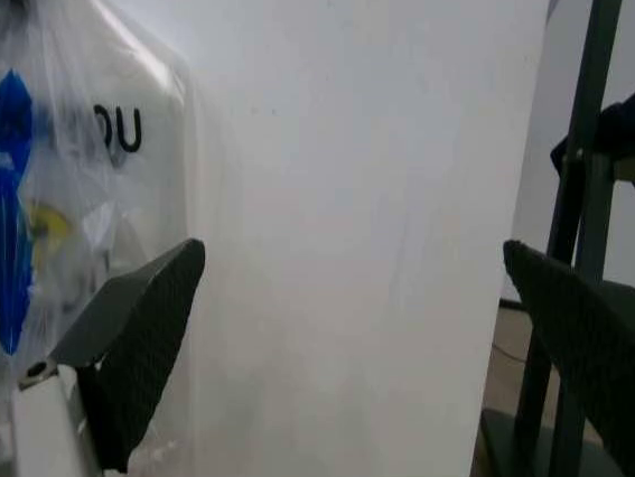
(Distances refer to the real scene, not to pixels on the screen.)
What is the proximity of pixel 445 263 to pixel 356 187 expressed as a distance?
11.2 centimetres

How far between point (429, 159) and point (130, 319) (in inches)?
13.39

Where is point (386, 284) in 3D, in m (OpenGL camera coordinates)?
(0.072, -0.037, -0.379)

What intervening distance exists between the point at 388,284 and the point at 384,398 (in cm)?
9.3

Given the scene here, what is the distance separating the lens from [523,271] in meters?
0.107

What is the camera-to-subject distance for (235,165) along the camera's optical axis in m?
0.357

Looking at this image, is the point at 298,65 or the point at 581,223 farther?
the point at 581,223

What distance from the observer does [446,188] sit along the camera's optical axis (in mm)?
376

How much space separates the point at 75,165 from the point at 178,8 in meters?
0.144

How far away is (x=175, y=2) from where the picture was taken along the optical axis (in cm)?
34.1

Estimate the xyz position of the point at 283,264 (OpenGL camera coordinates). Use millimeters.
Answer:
(-34, -20, -368)

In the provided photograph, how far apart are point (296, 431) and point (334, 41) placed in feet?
0.988

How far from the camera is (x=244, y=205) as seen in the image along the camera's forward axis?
14.18 inches

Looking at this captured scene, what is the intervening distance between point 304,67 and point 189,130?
0.387ft

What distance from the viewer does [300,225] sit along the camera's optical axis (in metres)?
0.366

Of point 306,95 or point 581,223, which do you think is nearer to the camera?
point 306,95

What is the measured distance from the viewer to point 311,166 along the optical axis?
363mm

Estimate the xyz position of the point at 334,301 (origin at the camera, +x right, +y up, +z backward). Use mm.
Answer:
(17, -49, -375)

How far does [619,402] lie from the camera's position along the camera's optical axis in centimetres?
7.6

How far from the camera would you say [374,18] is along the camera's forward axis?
1.175ft
